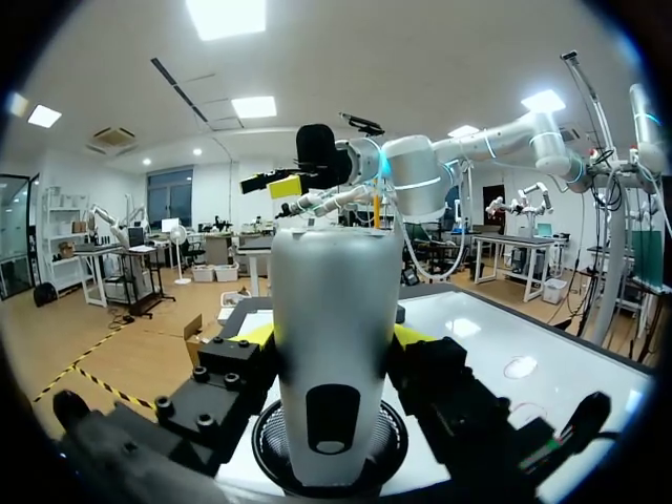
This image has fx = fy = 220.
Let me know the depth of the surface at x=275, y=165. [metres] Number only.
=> 4.71
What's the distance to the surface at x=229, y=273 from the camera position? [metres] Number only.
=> 3.34
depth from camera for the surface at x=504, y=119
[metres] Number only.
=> 2.32
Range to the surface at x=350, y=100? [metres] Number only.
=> 2.60
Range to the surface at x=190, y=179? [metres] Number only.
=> 4.57
